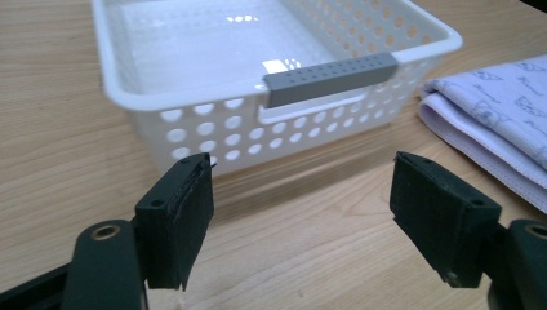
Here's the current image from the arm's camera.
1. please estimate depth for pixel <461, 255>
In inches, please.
about 2.8 in
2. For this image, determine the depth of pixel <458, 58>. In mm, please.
about 331 mm
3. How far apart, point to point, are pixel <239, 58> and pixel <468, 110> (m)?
about 0.208 m
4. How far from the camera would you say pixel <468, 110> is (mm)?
about 227 mm
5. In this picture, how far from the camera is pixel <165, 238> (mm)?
about 67 mm
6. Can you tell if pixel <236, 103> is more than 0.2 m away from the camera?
no
